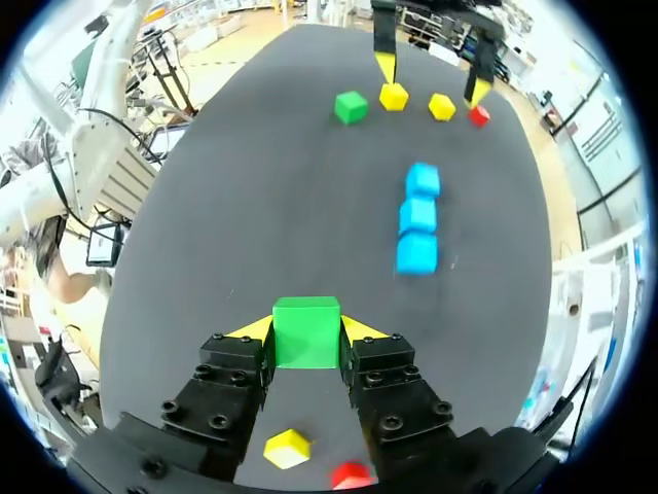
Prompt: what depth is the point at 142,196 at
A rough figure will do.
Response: 459 mm

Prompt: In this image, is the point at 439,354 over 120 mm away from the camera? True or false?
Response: True

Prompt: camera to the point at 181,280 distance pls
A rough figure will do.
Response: 198 mm

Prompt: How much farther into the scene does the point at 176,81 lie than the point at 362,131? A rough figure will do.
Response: 647 mm

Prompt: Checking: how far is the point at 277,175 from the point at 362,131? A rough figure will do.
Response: 128 mm

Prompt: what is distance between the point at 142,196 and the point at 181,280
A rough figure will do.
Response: 459 mm

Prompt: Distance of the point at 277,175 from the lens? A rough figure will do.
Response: 233 mm

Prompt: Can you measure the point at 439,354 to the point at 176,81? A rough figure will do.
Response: 1696 mm

